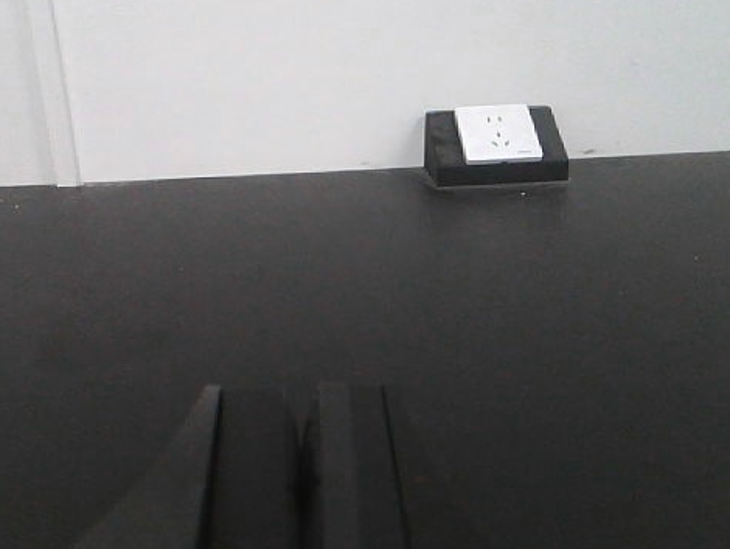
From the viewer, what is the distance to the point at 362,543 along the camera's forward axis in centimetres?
8.4

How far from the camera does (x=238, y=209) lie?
2.561 ft

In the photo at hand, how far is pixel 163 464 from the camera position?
0.317ft

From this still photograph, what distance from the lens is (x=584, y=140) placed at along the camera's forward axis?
0.93 m

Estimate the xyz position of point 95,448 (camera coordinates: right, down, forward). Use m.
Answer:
(-0.145, 0.094, 0.410)

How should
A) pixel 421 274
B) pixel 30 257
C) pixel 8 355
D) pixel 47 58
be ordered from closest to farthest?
pixel 8 355, pixel 421 274, pixel 30 257, pixel 47 58

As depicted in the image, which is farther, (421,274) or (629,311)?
(421,274)

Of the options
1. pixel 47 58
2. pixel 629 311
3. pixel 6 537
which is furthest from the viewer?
pixel 47 58

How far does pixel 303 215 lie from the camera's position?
763 mm

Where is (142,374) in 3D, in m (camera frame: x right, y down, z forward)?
(-0.141, 0.063, 0.480)

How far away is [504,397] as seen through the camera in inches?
18.01

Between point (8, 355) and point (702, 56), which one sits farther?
point (702, 56)

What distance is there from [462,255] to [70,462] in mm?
369

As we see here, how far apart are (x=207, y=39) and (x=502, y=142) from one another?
0.34 meters

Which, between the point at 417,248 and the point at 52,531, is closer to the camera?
the point at 52,531

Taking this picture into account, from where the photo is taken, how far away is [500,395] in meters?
0.46

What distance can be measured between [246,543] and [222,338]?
446 mm

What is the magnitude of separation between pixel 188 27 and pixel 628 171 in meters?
0.51

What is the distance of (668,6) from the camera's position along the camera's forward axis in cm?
87.7

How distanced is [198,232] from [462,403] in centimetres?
35.8

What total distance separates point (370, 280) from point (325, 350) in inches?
4.71

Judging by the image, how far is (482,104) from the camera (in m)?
0.90

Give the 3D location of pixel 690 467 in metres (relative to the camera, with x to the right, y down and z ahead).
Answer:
(0.159, 0.094, 0.402)
